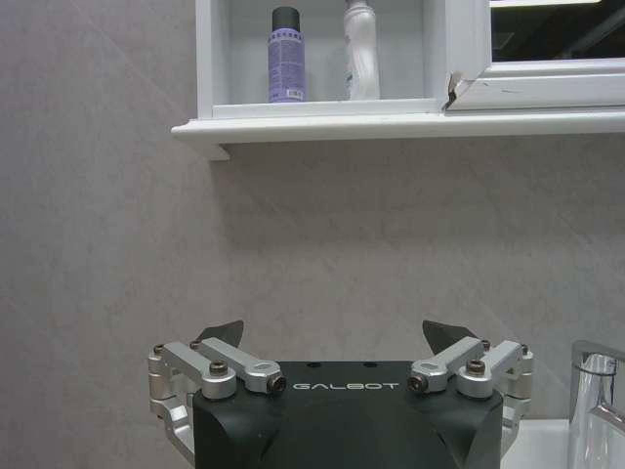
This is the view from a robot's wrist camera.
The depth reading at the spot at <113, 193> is 54.1 cm.
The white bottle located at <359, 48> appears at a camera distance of 45.3 cm.
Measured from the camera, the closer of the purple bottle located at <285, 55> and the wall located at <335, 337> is the purple bottle.
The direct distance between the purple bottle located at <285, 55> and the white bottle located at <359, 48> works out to 8.9 cm.
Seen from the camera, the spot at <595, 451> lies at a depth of 43.7 cm.
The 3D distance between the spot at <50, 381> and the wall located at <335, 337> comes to 41.6 cm.
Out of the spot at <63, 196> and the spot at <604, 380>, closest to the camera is the spot at <604, 380>.
